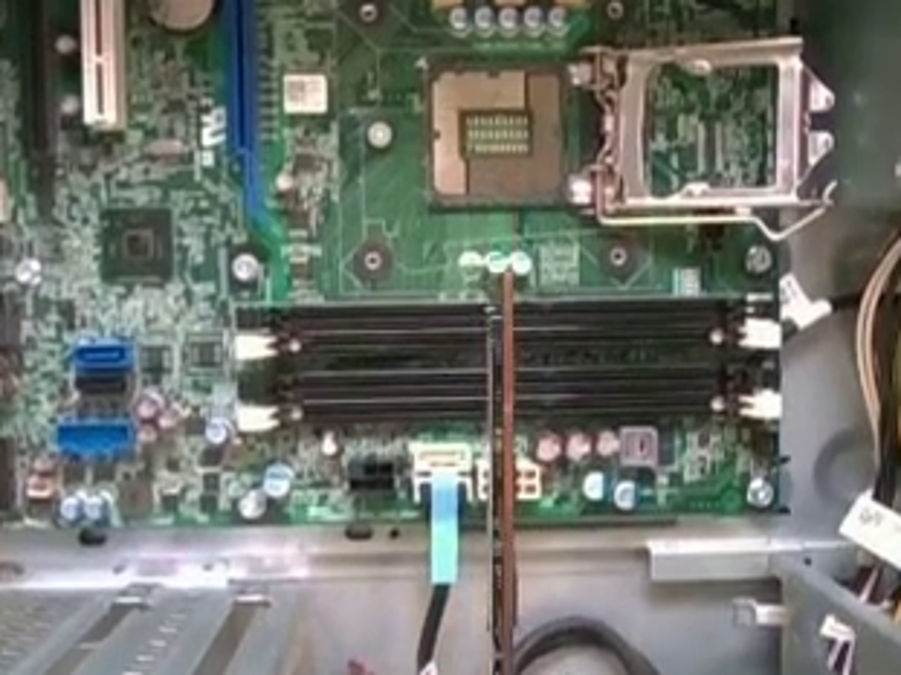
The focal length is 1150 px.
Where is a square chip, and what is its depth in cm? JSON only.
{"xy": [499, 154], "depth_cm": 34.9}
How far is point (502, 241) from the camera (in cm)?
35.2
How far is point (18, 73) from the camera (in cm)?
34.1
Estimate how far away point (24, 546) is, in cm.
36.1
